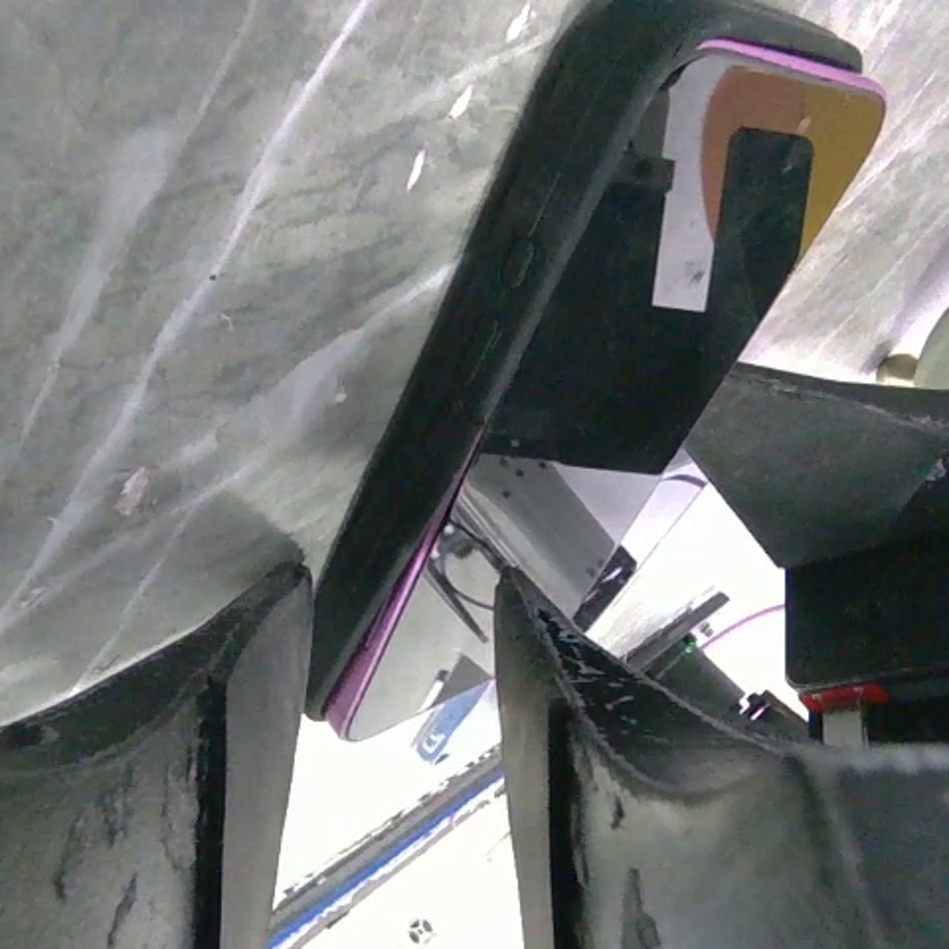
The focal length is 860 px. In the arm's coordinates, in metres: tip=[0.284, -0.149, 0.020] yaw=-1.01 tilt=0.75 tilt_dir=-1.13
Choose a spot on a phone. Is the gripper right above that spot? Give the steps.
Phone: at (607, 107)
Where the gripper would land: (392, 572)
Gap right in the image ≈ 0.039 m
Gap up in the image ≈ 0.072 m
Image right, in the arm's axes = (cos(yaw), sin(yaw)) = (cos(-1.01), sin(-1.01)) = (0.532, -0.847)
Image up, in the arm's axes = (-sin(yaw), cos(yaw)) = (0.847, 0.532)
Move = gap right × image right + gap up × image up = 0.039 × (0.532, -0.847) + 0.072 × (0.847, 0.532) = (0.082, 0.005) m
New position = tip + move = (0.284, -0.149) + (0.082, 0.005) = (0.366, -0.144) m
Length of the move = √(0.082² + 0.005²) = 0.082 m
Lined up (within 0.02 m)? 0.082 ≥ 0.02, so no
